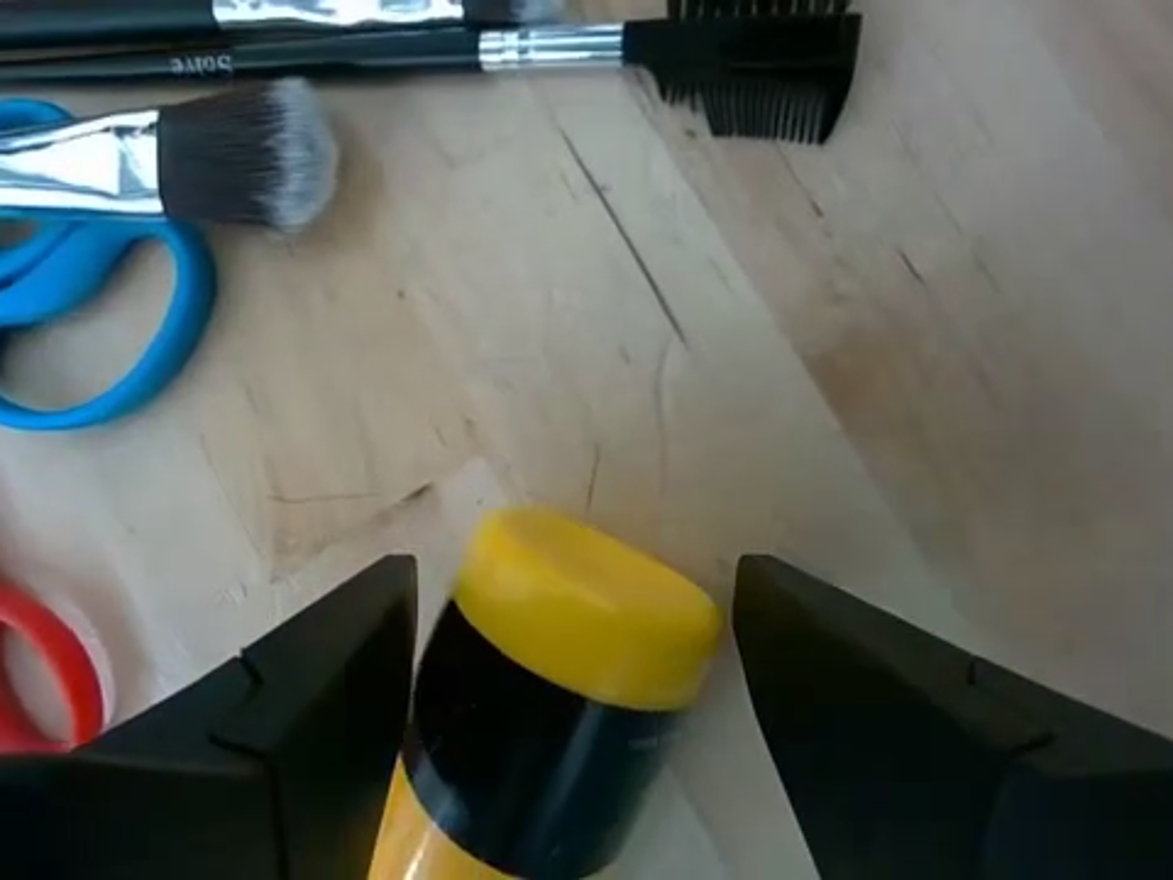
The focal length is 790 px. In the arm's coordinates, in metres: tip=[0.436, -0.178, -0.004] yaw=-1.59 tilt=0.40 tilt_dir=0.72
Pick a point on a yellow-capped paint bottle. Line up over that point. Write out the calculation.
Yellow-capped paint bottle: pixel (560, 661)
Going straight down, the gripper lands at: (581, 585)
Offset right in the image: about 0.001 m
Offset up in the image: about -0.004 m
Image right, in the arm's axes = (cos(yaw), sin(yaw)) = (cos(-1.59), sin(-1.59)) = (-0.019, -1.000)
Image up, in the arm's axes = (-sin(yaw), cos(yaw)) = (1.000, -0.019)
Move = offset right * image right + offset up * image up = 0.001 * (-0.019, -1.000) + (-0.004) * (1.000, -0.019) = (-0.004, -0.001) m
Target = tip + move = (0.436, -0.178) + (-0.004, -0.001) = (0.432, -0.179) m
Distance to move = sqrt((-0.004)^2 + (-0.001)^2) = 0.004 m
Lined up before the move (within 0.02 m)? 0.004 < 0.02, so yes
